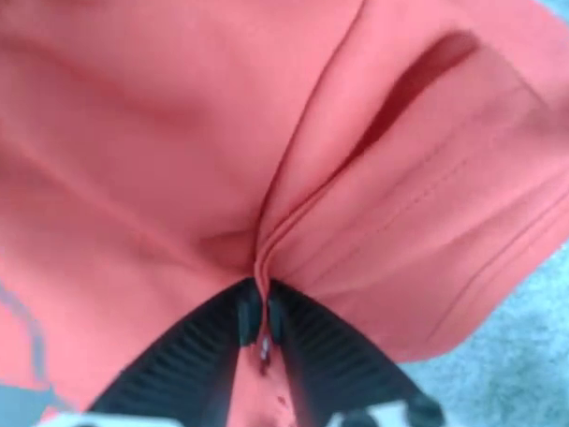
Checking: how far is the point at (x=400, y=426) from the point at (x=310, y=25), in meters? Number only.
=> 0.086
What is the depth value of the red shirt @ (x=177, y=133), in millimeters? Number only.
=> 110
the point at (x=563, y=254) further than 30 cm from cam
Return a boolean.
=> False
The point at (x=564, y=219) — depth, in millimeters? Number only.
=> 124
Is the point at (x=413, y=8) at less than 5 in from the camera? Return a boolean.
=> True
